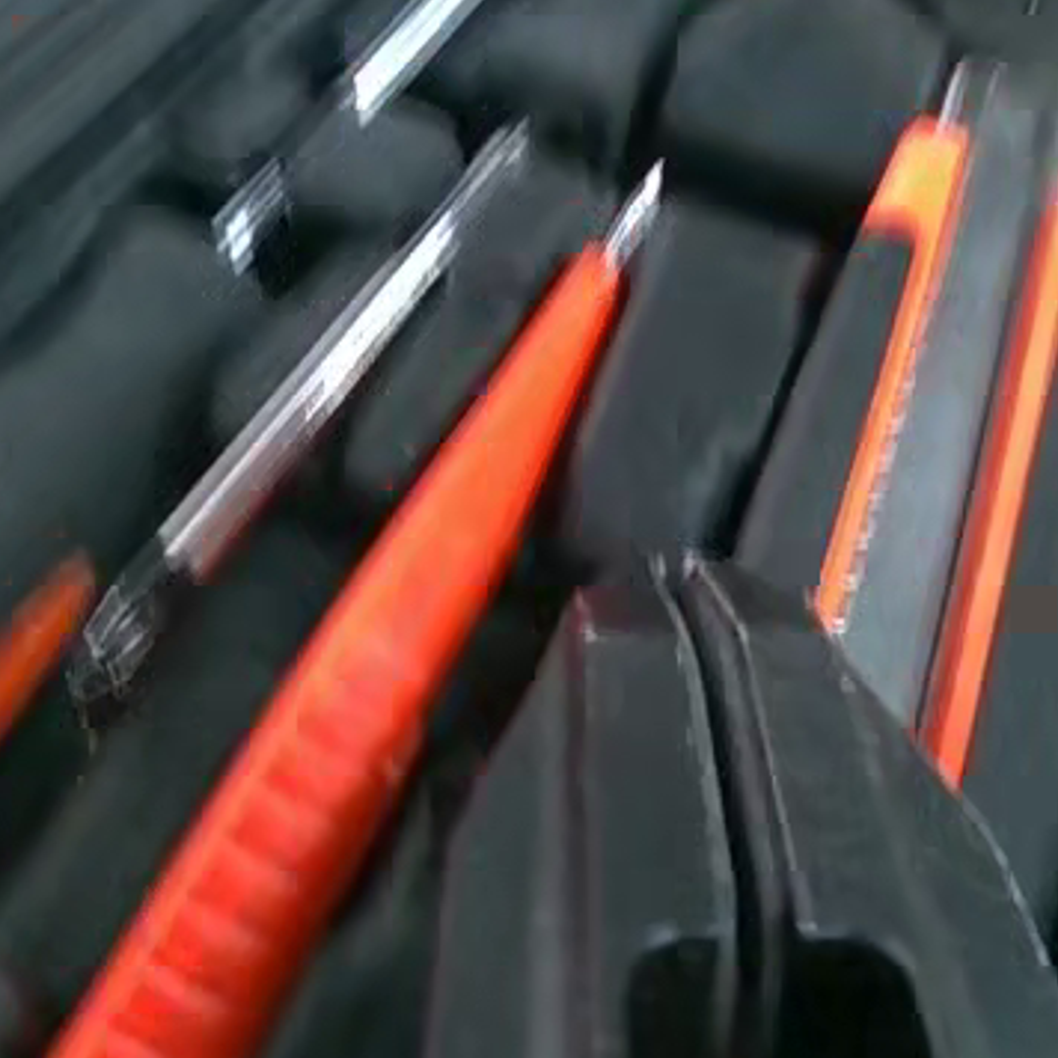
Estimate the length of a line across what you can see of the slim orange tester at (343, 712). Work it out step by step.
Physical size ≈ 1.1 cm
Edges: (287, 677), (410, 755)
Apparent size = √((410 − 287)² + (755 − 677)²) = 146 px
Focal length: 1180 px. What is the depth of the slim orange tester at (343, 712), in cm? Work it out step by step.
Depth = focal length × physical size ÷ apparent size = 1180 × 1.1 ÷ 146 = 8.9 cm
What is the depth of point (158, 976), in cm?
7.6
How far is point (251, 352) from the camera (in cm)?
12.3
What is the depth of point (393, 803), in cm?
8.9
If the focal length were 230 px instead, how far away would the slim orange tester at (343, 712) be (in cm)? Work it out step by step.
Depth = focal length × physical size ÷ apparent size = 230 × 1.1 ÷ 146 = 1.7 cm
